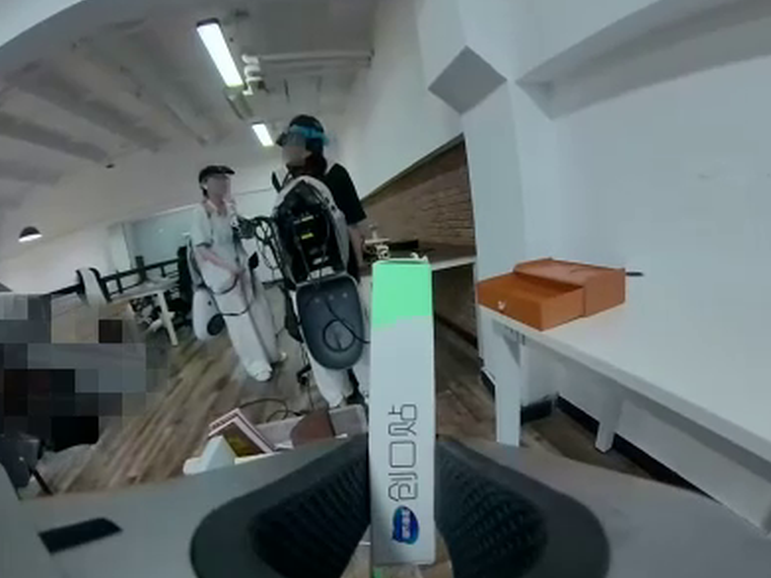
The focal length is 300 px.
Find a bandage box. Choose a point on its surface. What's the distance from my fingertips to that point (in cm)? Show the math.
Where the fingertips would meet: at (380, 423), depth ≈ 10.7 cm
Bandage box: at (401, 433), depth ≈ 9.9 cm
Forward = object depth - fingertip depth = 9.9 - 10.7 = -0.8 cm
Right of the fingertips ≈ 0.8 cm
Down from the fingertips ≈ 0.0 cm
Total distance = sqrt(forward^2 + right^2 + down^2) = sqrt((-0.8)^2 + 0.8^2 + 0.0^2) = 1.1 cm
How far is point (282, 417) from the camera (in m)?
1.76
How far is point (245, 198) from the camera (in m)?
5.46
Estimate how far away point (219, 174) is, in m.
1.93
